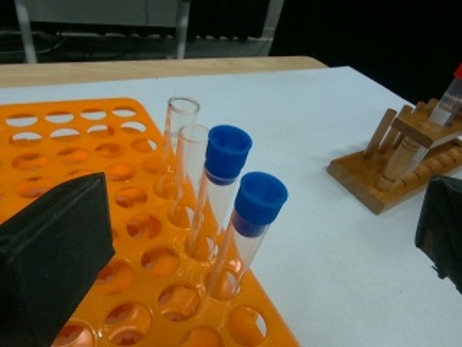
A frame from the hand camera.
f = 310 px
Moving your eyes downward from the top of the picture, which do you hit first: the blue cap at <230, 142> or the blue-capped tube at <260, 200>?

The blue cap

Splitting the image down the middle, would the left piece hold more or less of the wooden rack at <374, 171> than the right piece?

Less

